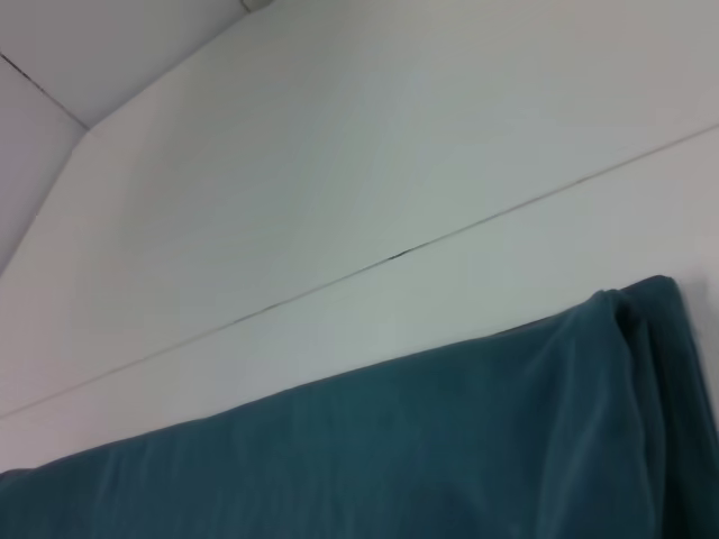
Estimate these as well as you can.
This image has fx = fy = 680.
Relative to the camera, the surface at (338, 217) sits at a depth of 47.9 centimetres.
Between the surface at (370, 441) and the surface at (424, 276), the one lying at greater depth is the surface at (424, 276).
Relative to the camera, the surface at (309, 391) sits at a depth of 37.7 centimetres.
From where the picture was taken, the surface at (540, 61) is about 43.8 centimetres away.
